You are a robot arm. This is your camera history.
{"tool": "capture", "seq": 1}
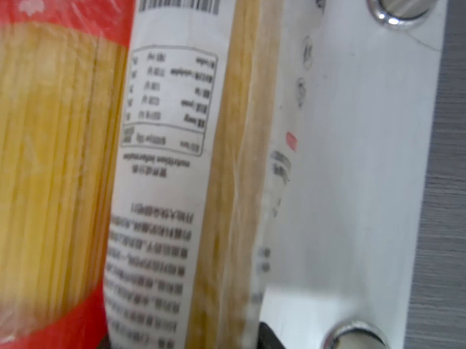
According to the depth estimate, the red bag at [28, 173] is 3.4 inches from the camera.
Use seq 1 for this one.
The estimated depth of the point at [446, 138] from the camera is 8.2 inches.
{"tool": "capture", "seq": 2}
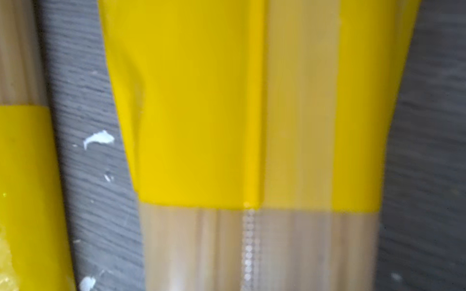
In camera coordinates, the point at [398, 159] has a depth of 3.3 inches.
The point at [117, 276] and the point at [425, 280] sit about 4.4 inches from each other.
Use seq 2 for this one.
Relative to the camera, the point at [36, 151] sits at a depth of 5.2 inches.
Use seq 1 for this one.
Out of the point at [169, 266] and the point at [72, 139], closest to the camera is the point at [169, 266].
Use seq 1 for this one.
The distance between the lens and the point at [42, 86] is 3.5 inches.
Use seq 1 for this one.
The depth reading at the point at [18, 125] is 3.5 inches.
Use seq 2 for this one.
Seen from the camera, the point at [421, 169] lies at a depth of 3.2 inches.
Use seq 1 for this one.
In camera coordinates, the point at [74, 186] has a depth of 3.6 inches.
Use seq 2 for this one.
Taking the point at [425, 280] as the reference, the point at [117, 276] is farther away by 2.0 inches.
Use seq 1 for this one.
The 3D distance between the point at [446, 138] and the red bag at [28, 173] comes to 10.0 inches.
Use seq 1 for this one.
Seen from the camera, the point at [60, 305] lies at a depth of 3.4 inches.
